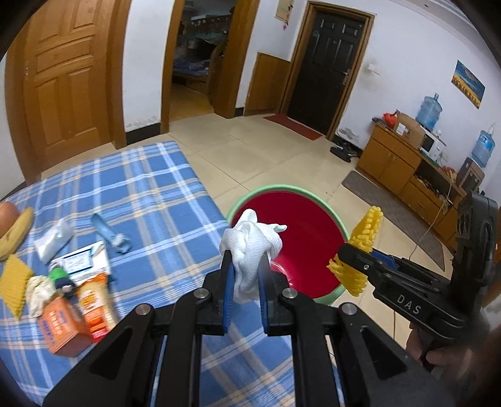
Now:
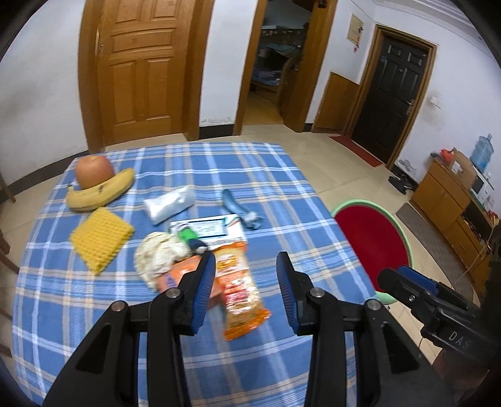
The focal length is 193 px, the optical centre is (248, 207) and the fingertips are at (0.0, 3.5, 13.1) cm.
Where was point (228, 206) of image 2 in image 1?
[100, 230]
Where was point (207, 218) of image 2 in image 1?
[78, 250]
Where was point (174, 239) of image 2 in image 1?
[45, 282]
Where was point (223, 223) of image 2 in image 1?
[90, 254]
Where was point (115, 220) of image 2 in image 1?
[19, 266]
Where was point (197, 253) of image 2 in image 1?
[59, 294]
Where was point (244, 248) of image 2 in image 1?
[105, 280]
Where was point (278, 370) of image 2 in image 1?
out of view
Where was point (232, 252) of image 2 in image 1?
[91, 288]
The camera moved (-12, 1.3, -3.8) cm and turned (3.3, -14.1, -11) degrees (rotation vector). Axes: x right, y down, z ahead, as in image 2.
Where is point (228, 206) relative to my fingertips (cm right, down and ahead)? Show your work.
In image 1: (100, 230)
Lens distortion: too large to triangulate
Estimated depth ~ 28.1 cm
Right of the camera = (x - centre x) * depth / focal length = (228 - 248) * 28.1 / 193 = -2.9 cm
Down from the camera = (y - centre y) * depth / focal length = (206 - 207) * 28.1 / 193 = -0.1 cm
Offset = (right, down, depth) - fingertips = (-2.9, -0.1, 28.1) - (0.0, 3.5, 13.1) = (-2.9, -3.6, 15.0) cm
Between the fingers? no
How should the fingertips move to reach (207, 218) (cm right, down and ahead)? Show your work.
In image 1: (78, 250)
Lens distortion: too large to triangulate
Estimated depth ~ 24.7 cm
Right of the camera ~ -5.4 cm
Down from the camera ~ 1.5 cm
Offset = (right, down, depth) - fingertips = (-5.4, 1.5, 24.7) - (0.0, 3.5, 13.1) = (-5.4, -2.0, 11.6) cm
Between the fingers? no
